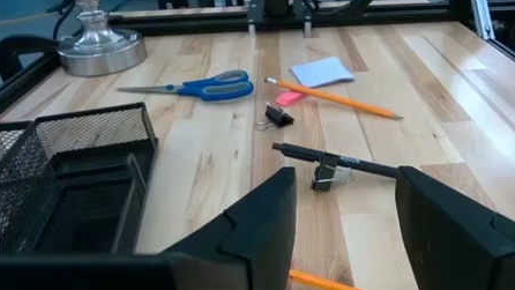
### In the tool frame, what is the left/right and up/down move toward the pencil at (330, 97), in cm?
Right 1.0 centimeters, then down 7.9 centimeters.

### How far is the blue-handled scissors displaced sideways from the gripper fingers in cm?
Left 12.9 centimeters.

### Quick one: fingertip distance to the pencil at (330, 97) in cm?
37.1 centimeters.

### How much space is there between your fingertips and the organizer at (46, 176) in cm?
26.9 centimeters.

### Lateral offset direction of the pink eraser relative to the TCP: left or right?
Left.

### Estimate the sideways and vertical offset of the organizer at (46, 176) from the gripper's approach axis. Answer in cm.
Left 21.0 centimeters, then down 7.8 centimeters.

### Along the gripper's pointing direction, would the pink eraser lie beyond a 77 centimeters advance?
No.

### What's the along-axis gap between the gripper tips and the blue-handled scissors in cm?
38.4 centimeters.

